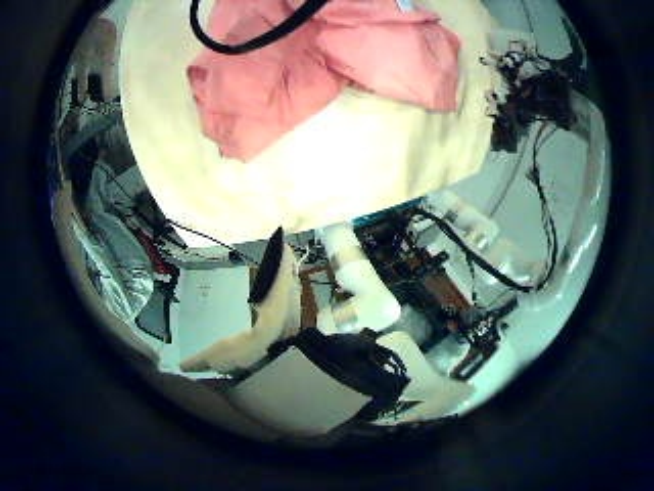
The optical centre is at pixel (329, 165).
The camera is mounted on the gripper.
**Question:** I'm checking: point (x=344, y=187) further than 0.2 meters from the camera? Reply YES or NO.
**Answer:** YES

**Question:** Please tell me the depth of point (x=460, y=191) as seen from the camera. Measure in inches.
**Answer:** 43.4 inches

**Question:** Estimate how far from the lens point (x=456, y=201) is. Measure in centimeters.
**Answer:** 46.4 centimeters

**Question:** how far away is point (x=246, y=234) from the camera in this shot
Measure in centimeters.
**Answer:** 32.8 centimeters

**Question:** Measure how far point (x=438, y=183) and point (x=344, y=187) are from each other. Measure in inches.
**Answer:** 15.2 inches

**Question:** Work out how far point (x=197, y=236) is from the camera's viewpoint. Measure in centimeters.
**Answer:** 28.5 centimeters

